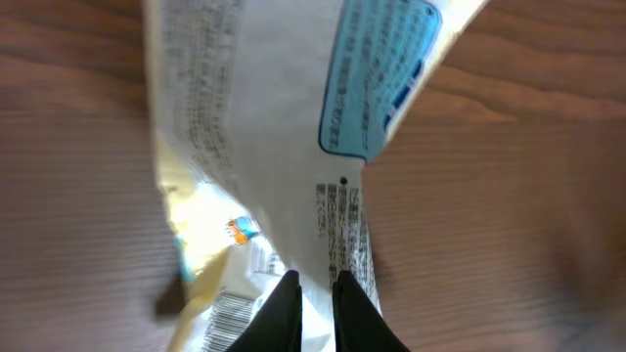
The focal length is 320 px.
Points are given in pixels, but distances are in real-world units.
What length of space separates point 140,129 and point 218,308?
8.9 cm

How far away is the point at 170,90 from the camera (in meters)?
0.129

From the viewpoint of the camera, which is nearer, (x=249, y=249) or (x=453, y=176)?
(x=249, y=249)

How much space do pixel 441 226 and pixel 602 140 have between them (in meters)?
0.151

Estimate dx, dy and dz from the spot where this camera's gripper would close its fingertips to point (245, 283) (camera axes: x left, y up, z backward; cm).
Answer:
(3.0, -1.4, -4.5)

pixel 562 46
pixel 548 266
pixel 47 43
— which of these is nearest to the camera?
pixel 47 43

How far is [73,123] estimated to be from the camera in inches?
5.46

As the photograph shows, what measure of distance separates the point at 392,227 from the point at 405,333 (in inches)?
3.21

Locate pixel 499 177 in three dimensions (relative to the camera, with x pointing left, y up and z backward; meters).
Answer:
(-0.126, -0.001, -0.217)

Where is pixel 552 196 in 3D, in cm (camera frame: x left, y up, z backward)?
(-17.7, -1.5, -23.5)

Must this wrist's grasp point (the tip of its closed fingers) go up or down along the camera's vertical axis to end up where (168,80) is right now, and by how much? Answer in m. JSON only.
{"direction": "up", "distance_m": 0.073}

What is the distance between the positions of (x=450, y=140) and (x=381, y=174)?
0.167 feet

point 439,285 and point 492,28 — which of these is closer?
point 492,28

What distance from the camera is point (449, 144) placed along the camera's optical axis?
0.654ft

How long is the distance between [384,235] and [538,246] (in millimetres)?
136

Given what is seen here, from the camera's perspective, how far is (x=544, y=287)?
0.832 feet

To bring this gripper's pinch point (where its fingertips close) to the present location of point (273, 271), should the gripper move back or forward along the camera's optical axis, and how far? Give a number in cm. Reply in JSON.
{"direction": "forward", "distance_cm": 4.5}

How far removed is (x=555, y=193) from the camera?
0.772 feet

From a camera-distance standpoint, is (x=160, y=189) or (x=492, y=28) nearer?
(x=160, y=189)

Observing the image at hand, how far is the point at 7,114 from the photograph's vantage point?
0.131 meters

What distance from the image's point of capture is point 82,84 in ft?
0.450

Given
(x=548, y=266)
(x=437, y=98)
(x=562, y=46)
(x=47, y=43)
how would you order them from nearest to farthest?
(x=47, y=43), (x=437, y=98), (x=562, y=46), (x=548, y=266)

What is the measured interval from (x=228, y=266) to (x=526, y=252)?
0.729 feet

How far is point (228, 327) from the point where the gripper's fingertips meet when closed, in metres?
0.066

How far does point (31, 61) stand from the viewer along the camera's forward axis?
130 mm

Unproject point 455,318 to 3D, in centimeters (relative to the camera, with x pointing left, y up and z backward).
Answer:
(-10.2, -10.4, -23.1)

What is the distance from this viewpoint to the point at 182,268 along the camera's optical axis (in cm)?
16.5
